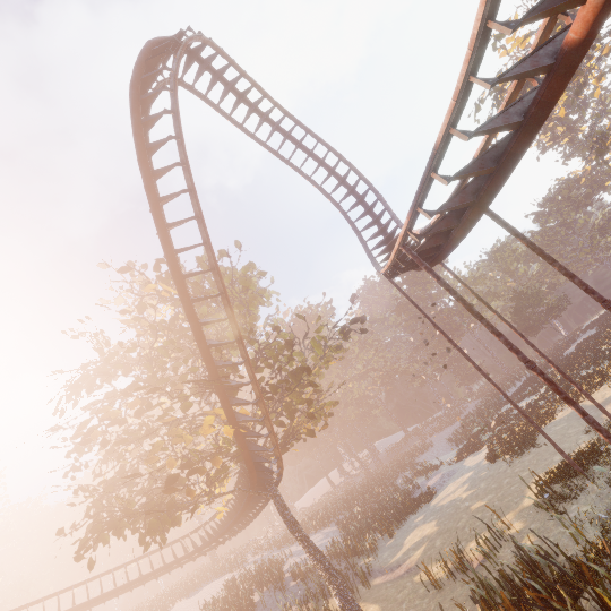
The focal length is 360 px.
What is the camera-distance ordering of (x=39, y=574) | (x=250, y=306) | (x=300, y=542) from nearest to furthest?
(x=300, y=542) < (x=250, y=306) < (x=39, y=574)

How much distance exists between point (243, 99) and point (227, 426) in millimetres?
16362

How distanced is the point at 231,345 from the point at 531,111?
14.3 meters

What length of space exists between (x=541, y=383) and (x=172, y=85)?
41.2 meters

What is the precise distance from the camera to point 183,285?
12.5 meters

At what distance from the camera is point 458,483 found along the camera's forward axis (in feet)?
82.8

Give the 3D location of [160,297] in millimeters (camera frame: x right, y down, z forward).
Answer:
(-7542, -415, 18239)

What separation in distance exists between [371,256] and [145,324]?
475 inches

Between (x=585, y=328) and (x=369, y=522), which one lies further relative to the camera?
(x=585, y=328)

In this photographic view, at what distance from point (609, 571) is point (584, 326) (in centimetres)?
5718

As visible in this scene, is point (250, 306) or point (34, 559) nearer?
point (250, 306)

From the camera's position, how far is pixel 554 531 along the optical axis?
12.2m

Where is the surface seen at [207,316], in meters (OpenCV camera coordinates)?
(-5.08, 0.57, 18.26)

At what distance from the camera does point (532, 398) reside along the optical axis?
33.8m

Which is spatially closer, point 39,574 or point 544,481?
point 544,481

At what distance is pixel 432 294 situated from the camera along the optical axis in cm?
6567

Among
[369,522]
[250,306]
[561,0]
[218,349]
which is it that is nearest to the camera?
[561,0]

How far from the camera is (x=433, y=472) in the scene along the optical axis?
35114 millimetres

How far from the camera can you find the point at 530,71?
5518 millimetres

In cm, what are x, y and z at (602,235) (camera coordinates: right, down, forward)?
(4410, -1030, 5682)

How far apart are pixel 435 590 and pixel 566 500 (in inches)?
236

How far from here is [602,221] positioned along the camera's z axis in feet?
202

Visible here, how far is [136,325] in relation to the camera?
23400 mm
